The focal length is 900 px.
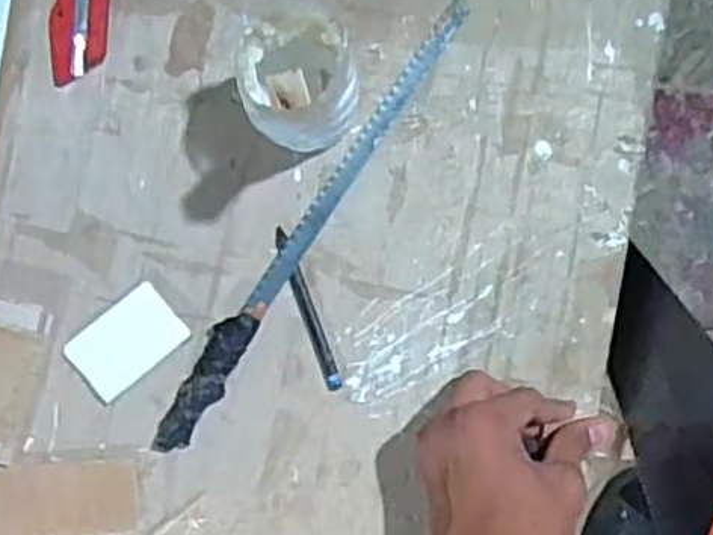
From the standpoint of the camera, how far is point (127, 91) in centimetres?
55.1

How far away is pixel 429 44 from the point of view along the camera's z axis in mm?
552

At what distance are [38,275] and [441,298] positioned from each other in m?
0.238

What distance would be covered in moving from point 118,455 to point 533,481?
243 millimetres

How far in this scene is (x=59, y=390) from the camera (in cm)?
53.0

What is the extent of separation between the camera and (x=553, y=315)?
540mm

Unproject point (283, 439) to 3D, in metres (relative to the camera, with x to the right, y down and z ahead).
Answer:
(-0.044, 0.102, 0.535)

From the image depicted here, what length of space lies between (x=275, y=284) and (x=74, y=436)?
14.7cm

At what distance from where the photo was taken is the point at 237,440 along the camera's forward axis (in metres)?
0.536

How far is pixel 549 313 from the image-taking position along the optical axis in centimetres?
54.0

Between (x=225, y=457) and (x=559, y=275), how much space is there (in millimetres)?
227

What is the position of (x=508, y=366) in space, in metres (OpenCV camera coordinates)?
(0.091, 0.059, 0.537)

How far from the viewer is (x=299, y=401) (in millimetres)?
538

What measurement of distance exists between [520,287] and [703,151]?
68.5 centimetres

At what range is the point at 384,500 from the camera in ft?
1.747

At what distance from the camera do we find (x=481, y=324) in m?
0.539

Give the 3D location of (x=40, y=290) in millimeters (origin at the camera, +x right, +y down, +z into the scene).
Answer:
(-186, 14, 533)

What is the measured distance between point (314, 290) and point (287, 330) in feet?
0.093
